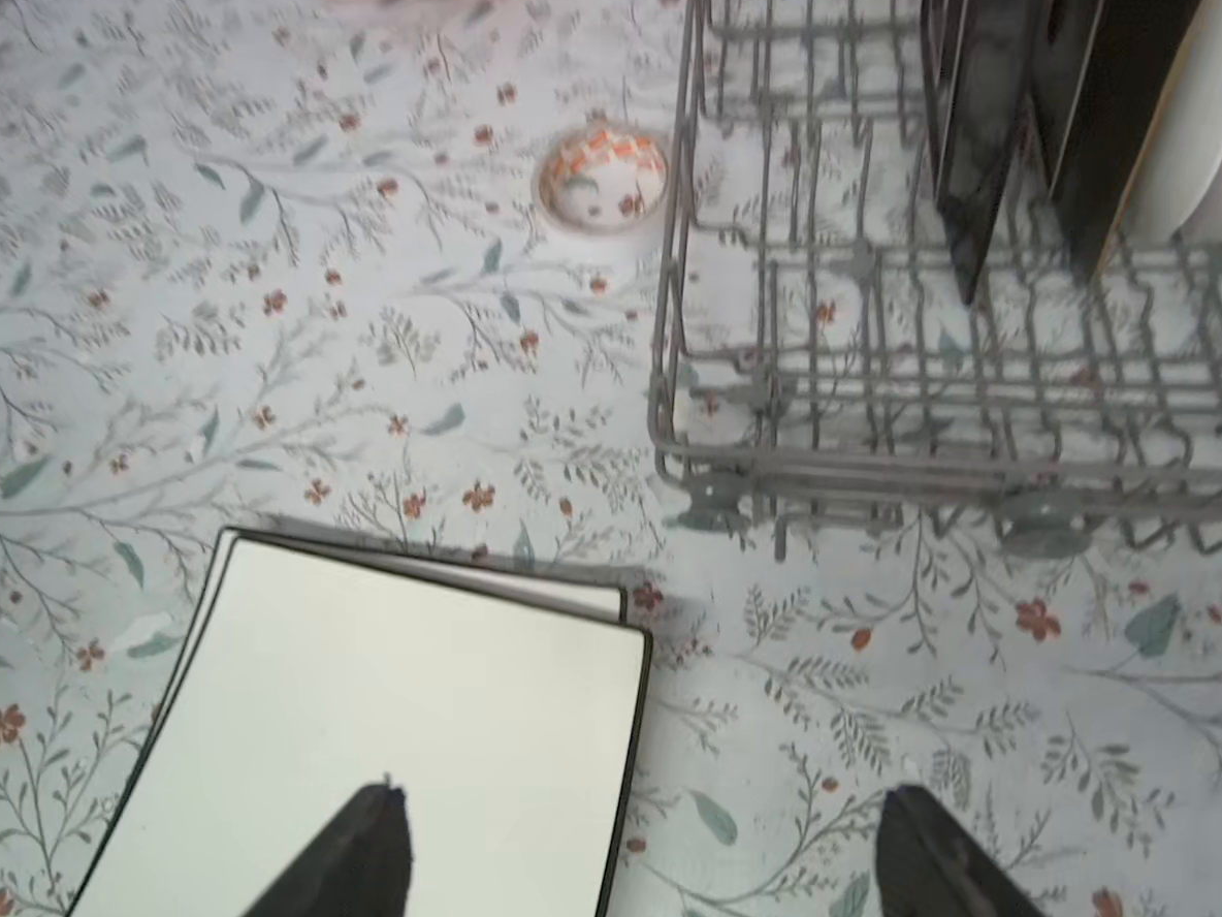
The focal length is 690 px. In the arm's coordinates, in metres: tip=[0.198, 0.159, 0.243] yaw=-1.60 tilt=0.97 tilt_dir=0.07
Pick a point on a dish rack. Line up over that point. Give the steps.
Dish rack: at (1212, 398)
Where the gripper would land: (711, 830)
Gap right in the picture ≈ 0.265 m
Gap up in the picture ≈ 0.180 m
Picture right, in the arm's axes = (cos(yaw), sin(yaw)) = (cos(-1.60), sin(-1.60)) = (-0.029, -1.000)
Picture up, in the arm's axes = (-sin(yaw), cos(yaw)) = (1.000, -0.029)
Move = gap right · picture right + gap up · picture up = 0.265 · (-0.029, -1.000) + 0.180 · (1.000, -0.029) = (0.172, -0.270) m
Goal = tip + move = (0.198, 0.159) + (0.172, -0.270) = (0.370, -0.111) m
Length of the move = √(0.172² + (-0.270)²) = 0.320 m
Lined up before the move (within 0.02 m)? 0.320 ≥ 0.02, so no
